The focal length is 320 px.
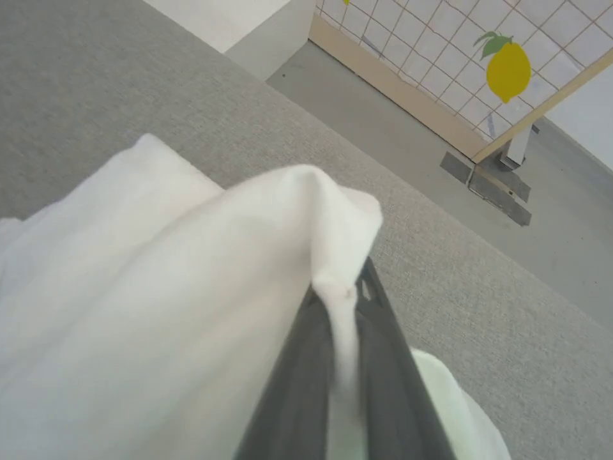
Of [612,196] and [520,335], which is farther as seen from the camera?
[612,196]

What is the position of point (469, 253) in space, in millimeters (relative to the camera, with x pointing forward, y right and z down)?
(199, 107, 16)

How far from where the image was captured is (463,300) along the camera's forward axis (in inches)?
7.09

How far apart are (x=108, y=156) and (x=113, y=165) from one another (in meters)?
0.023

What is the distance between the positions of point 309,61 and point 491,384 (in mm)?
729

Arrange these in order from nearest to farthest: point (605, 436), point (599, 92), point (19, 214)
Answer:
point (19, 214)
point (605, 436)
point (599, 92)

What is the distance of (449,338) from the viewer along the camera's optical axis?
16.8 centimetres

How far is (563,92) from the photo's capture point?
0.485 metres

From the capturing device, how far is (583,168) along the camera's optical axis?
75.7 cm

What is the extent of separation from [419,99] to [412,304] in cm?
61.9

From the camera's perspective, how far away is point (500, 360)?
171 millimetres

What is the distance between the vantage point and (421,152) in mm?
693

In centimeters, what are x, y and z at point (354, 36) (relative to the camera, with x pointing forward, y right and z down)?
(63.7, 9.9, -40.0)

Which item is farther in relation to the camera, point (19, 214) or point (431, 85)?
point (431, 85)

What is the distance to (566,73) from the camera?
46.2 centimetres

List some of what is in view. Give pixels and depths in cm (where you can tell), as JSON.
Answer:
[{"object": "garment", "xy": [147, 307]}, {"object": "grey floor", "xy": [562, 211], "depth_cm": 73.5}]

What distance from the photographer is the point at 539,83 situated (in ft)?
1.625

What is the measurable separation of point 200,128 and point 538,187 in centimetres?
85.8
